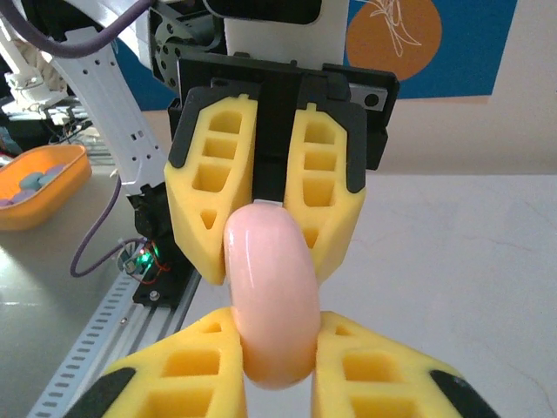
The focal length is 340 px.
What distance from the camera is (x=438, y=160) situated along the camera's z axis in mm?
729

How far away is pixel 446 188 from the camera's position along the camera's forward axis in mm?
628

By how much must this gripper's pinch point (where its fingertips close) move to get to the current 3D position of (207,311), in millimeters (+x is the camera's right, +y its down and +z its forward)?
(-94, 107, 370)

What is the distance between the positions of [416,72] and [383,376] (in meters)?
0.67

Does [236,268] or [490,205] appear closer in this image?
[236,268]

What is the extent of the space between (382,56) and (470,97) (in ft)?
0.62

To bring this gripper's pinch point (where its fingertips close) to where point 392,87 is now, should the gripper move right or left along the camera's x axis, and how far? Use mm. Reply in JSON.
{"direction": "right", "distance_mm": 50}

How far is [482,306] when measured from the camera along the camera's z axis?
0.43 m

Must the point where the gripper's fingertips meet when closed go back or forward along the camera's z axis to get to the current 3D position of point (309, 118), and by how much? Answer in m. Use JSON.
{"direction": "forward", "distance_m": 0.028}

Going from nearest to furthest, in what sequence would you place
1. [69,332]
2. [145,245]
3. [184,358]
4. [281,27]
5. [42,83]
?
[184,358], [281,27], [69,332], [145,245], [42,83]

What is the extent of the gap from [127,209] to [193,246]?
2.081 ft

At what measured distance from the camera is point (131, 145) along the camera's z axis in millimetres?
419

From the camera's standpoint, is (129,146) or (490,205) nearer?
(129,146)

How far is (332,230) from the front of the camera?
3.95 inches

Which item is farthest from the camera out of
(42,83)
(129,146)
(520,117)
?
(42,83)

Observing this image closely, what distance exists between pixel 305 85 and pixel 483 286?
1.452 ft

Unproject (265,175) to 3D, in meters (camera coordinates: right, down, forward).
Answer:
(-0.005, -0.015, 0.163)

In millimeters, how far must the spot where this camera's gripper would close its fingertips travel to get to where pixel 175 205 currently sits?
49

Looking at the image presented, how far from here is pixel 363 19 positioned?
584mm

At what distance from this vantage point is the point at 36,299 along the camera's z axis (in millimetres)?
513

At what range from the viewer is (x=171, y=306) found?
474 millimetres

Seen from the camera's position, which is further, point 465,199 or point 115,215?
point 115,215

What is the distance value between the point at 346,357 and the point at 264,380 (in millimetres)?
20

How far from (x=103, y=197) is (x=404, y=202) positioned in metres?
0.61

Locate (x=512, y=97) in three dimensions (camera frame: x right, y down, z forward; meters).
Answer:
(0.442, -0.205, 0.631)

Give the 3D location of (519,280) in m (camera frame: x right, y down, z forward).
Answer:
(0.327, 0.098, 0.453)

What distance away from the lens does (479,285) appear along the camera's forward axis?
453 millimetres
